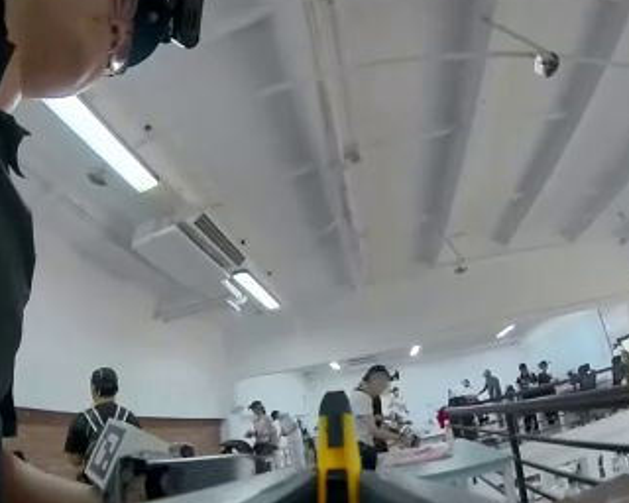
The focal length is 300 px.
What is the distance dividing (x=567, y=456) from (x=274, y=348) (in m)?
5.401

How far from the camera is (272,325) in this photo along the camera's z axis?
519.5 centimetres

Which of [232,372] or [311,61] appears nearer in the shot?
[311,61]

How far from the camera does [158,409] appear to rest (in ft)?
10.640

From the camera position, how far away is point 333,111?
2382mm

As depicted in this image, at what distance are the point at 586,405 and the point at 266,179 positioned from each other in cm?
310.3

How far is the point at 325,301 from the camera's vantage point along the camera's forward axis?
5137 millimetres

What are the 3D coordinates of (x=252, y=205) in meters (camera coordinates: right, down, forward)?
(-0.682, -0.519, 3.367)

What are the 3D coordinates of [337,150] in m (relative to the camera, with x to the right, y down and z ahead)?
(0.194, -0.924, 2.739)

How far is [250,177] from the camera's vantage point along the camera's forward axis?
10.025ft

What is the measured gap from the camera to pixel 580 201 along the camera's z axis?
12.559 ft

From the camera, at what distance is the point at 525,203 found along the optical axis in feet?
12.823

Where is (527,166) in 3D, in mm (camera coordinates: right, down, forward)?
(2765, -1284, 3465)

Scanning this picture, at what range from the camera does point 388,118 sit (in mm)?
2797

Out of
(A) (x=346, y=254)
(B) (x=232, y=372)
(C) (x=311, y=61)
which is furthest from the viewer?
(B) (x=232, y=372)

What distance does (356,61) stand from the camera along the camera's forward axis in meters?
2.275

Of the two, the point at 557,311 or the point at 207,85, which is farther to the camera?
the point at 557,311

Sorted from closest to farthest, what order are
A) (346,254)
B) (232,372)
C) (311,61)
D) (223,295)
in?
(311,61) → (223,295) → (346,254) → (232,372)

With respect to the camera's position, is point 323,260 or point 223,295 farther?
point 323,260

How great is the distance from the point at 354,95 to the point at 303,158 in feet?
2.479

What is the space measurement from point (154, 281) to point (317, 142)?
269.8 centimetres

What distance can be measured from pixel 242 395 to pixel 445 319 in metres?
3.858

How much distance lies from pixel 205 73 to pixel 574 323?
6650 millimetres
